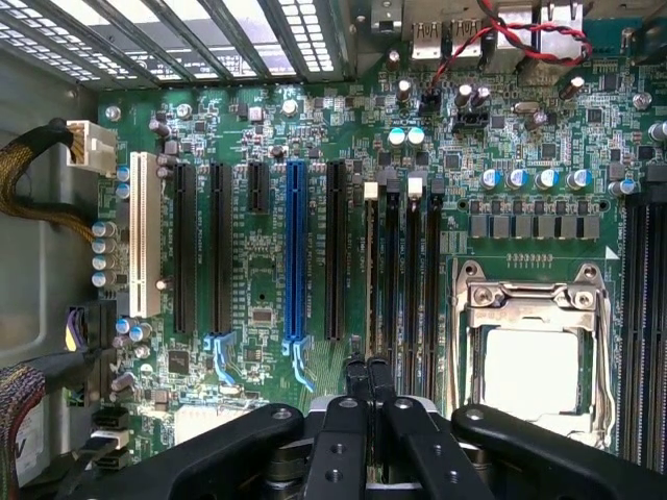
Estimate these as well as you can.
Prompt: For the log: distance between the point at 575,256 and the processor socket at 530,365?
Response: Just about 5.7 centimeters.

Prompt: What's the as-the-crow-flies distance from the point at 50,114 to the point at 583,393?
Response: Straight line: 29.9 centimeters.

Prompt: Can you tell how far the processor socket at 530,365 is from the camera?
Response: Somewhere near 19.6 centimeters.

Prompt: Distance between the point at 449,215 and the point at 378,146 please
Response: roughly 5.0 centimeters

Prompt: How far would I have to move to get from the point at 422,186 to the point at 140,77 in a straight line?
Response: I'd say 15.6 centimeters.

